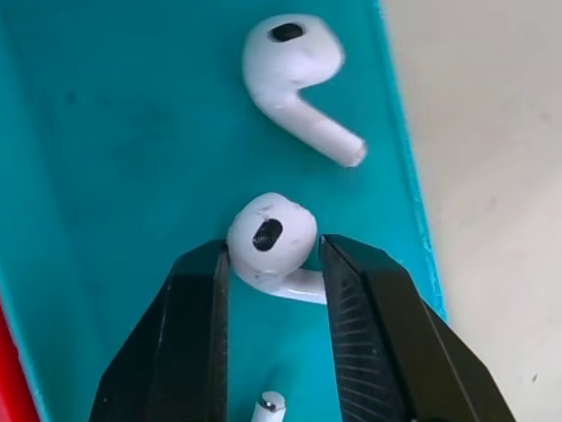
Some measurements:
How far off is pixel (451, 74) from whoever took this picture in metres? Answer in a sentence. The range from the camera to pixel (451, 74) is 0.117 metres.
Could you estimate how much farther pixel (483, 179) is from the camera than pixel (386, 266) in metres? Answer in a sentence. Depth-wise, pixel (483, 179) exceeds pixel (386, 266) by 0.042 metres.
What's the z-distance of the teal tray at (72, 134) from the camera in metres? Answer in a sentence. The estimated depth of the teal tray at (72, 134) from the camera is 0.100 metres.
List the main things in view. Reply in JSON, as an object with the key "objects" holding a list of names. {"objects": ["white earbuds", "teal tray", "black gripper fingers", "beige surface"]}
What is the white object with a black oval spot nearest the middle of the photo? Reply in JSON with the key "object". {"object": "wireless earbud"}
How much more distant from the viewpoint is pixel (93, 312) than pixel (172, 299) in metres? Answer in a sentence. Relative to pixel (172, 299), pixel (93, 312) is further back by 0.030 metres.
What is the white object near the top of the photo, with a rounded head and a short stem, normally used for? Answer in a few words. Listening to audio
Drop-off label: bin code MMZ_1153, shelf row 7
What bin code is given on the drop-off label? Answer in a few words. MMZ_1153
